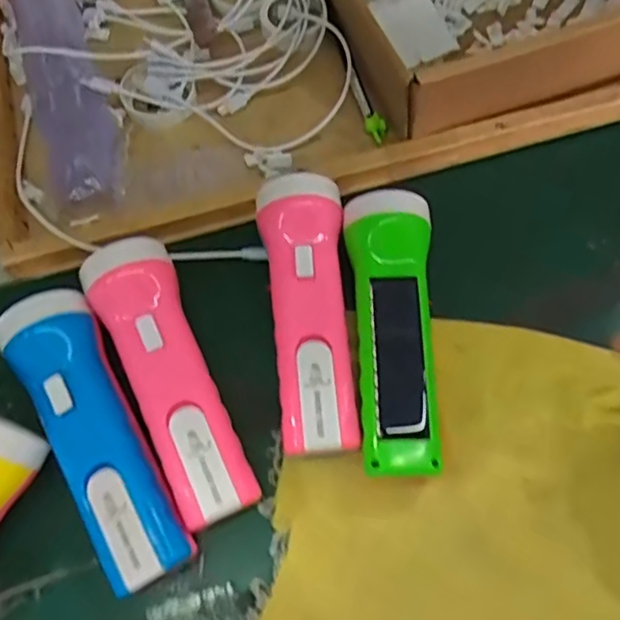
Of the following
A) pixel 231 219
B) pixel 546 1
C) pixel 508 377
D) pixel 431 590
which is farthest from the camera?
pixel 546 1

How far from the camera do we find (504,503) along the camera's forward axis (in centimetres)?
33.5

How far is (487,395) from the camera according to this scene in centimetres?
35.7

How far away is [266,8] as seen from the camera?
1.560 feet

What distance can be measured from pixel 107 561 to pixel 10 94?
0.348 meters

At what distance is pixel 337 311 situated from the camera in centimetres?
35.2

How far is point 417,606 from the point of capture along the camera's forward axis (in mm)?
317

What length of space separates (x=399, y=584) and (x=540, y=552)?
7.6 cm

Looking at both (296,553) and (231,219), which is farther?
(231,219)

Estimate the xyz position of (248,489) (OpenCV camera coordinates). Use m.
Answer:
(-0.032, 0.094, 0.322)

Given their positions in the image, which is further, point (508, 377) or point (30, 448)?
point (508, 377)

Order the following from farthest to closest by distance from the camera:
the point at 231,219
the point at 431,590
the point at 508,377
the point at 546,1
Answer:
the point at 546,1, the point at 231,219, the point at 508,377, the point at 431,590

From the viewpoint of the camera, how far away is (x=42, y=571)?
33.2 centimetres

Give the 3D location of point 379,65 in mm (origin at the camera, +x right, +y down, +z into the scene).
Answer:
(46, -162, 407)

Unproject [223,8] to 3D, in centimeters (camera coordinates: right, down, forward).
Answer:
(-6.9, -23.9, 48.8)

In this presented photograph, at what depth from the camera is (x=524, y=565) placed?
321 millimetres

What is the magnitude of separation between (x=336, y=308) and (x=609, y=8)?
336 millimetres

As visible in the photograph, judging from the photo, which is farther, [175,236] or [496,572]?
[175,236]

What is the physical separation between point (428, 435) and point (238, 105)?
10.85 inches

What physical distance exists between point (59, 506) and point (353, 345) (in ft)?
0.608

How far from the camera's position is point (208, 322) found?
1.329 feet

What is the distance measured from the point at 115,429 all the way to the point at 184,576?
0.283 feet

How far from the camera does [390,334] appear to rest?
34.3 centimetres
